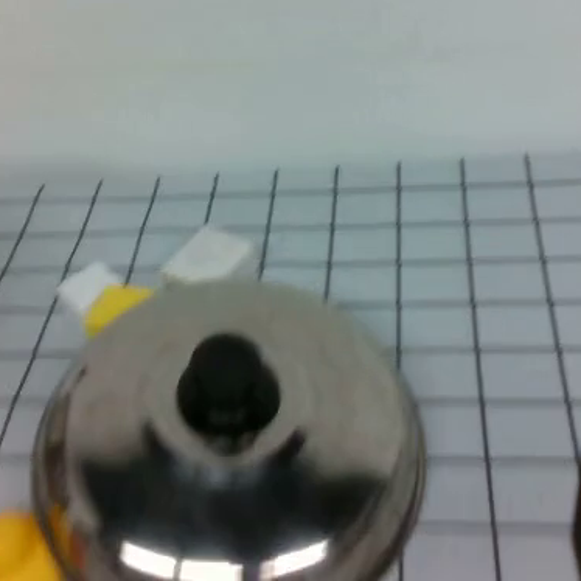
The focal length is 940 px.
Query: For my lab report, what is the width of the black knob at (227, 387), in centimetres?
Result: 5.4 centimetres
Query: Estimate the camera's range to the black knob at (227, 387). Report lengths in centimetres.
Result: 47.3 centimetres
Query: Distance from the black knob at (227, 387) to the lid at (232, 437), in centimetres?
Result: 3.3 centimetres
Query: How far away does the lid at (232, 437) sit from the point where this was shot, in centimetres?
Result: 48.9 centimetres
